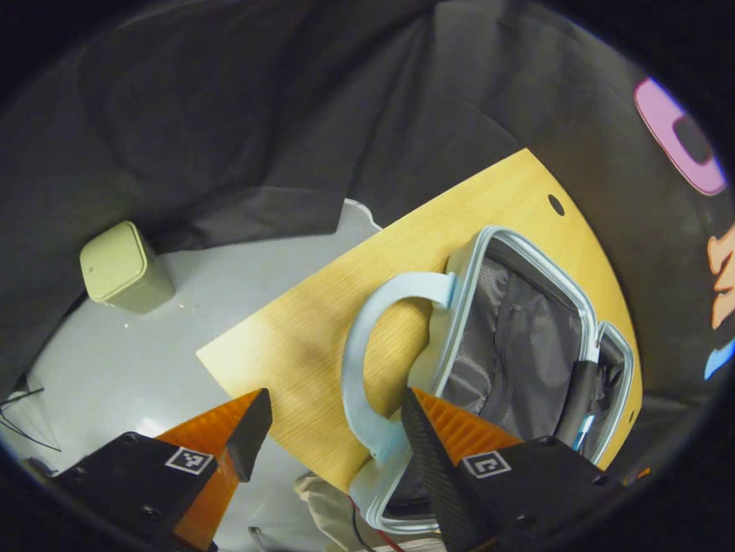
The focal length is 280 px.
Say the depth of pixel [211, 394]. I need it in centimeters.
About 65.6 centimeters.
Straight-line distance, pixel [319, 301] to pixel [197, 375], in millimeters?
Just about 741 millimeters.
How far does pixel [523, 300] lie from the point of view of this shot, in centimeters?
It's about 23.8 centimeters away.
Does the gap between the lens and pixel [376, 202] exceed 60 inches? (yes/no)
no
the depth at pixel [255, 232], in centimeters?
Pixel [255, 232] sits about 79.7 centimeters away.
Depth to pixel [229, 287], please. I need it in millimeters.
Close to 796 millimeters.
